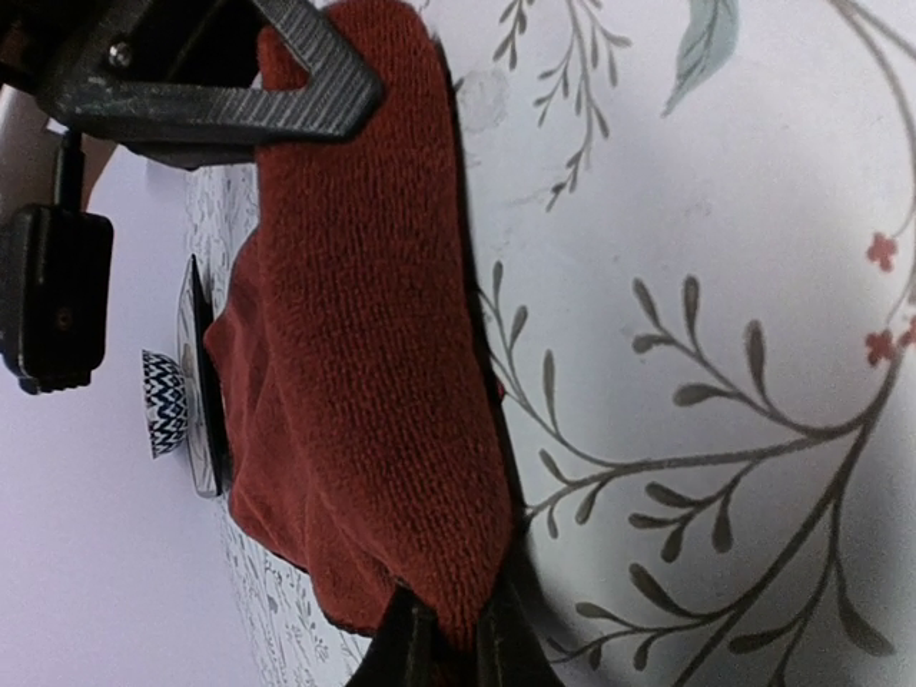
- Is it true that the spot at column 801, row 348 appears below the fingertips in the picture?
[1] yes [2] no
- 2
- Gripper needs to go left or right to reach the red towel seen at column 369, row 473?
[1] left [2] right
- 1
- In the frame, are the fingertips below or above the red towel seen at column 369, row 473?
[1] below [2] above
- 1
